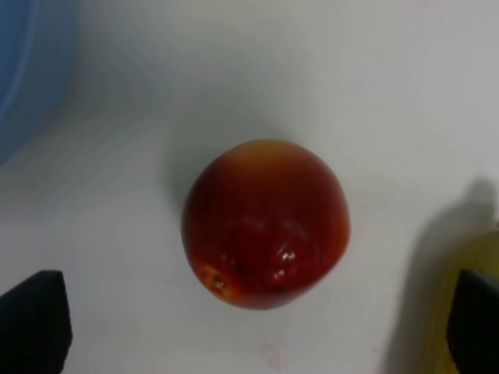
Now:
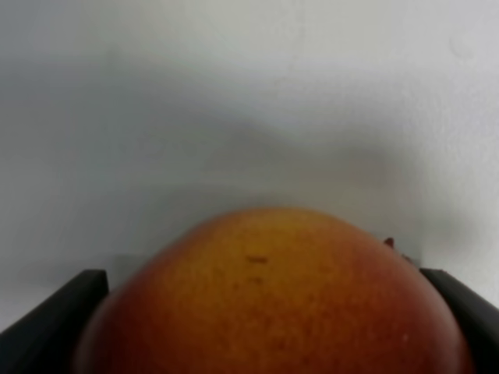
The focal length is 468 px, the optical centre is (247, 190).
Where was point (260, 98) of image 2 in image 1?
[280, 108]
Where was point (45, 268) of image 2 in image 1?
[173, 192]
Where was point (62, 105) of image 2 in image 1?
[187, 112]
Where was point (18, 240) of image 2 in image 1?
[160, 178]
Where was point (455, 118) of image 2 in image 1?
[372, 117]
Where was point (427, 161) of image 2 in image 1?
[359, 138]
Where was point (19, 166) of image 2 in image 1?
[164, 141]
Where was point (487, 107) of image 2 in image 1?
[386, 112]
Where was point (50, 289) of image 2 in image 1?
[174, 203]
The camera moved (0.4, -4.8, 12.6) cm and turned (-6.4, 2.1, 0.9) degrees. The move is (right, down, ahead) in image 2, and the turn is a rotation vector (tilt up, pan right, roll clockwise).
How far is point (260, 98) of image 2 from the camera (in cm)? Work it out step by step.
Match in image 1: (280, 108)
Lens distortion: small
Corrected for the turn = (280, 108) rotated by (6.4, -2.1, -0.9) degrees = (262, 53)
Parallax in y = 53 - 98 = -45 px
Pixels from centre = 53 - 190 = -137 px
Depth = (focal length * move down - pixels from centre * move ahead) / parallax = (468 * (-4.8) - (-137) * 12.6) / (-45) = (-2246.4 - (-1726.2)) / (-45) = -520.2 / (-45) = 11.6 cm
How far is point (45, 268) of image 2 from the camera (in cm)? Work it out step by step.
Match in image 1: (173, 192)
Lens distortion: small
Corrected for the turn = (173, 192) rotated by (6.4, -2.1, -0.9) degrees = (154, 141)
Parallax in y = 141 - 268 = -127 px
Pixels from centre = 141 - 190 = -49 px
Depth = (focal length * move down - pixels from centre * move ahead) / parallax = (468 * (-4.8) - (-49) * 12.6) / (-127) = (-2246.4 - (-617.4)) / (-127) = -1629 / (-127) = 12.8 cm
